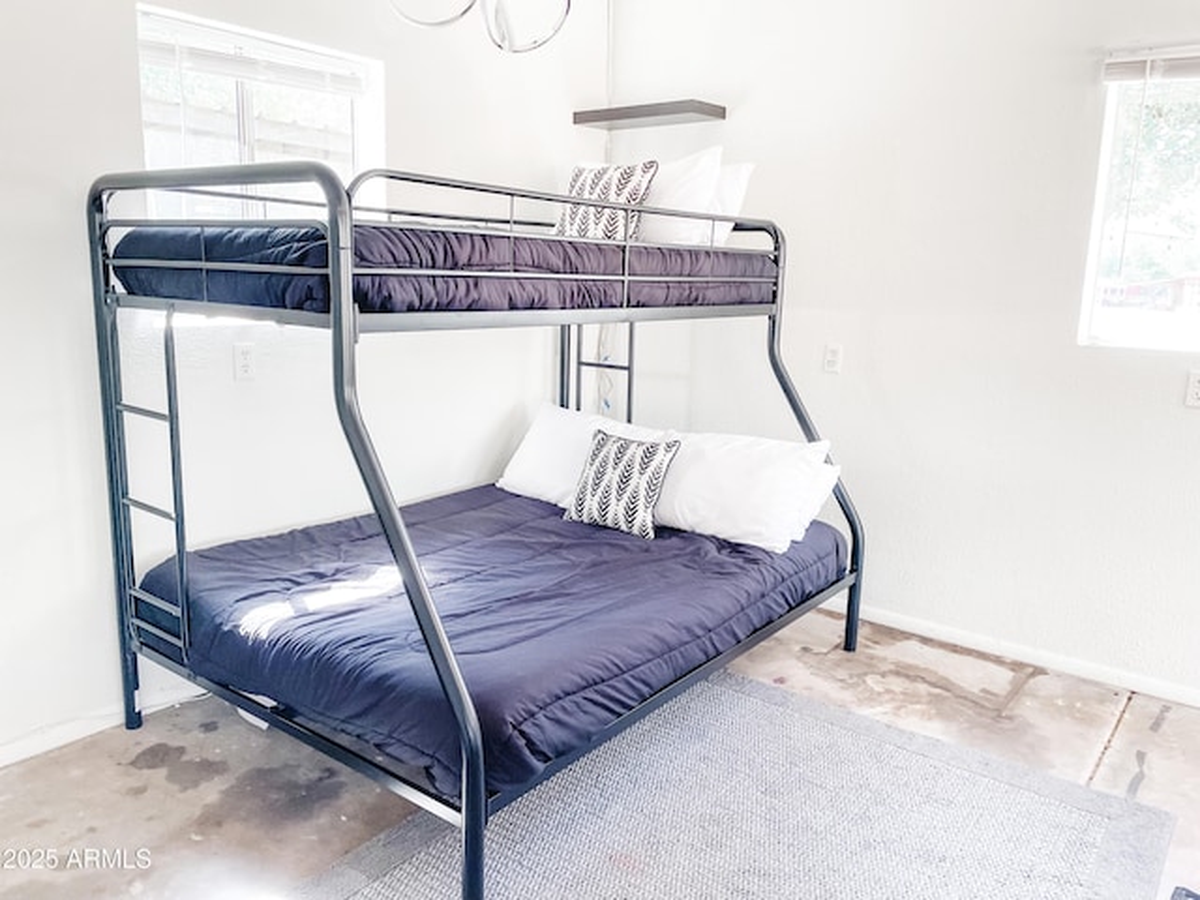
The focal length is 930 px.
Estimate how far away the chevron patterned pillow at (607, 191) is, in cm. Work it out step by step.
Edges: (558, 233), (658, 163)
Actual size ≈ 38.6 cm
Size in the image = √((658 - 558)² + (233 - 163)²) = 122 px
Distance = focal length × actual size / size in the image = 930 × 38.6 / 122 = 294.2 cm
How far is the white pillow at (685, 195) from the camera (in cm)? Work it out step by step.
Edges: (704, 149), (704, 245)
Actual size ≈ 30.2 cm
Size in the image = 245 - 149 = 96 px
Distance = focal length × actual size / size in the image = 930 × 30.2 / 96 = 292.6 cm
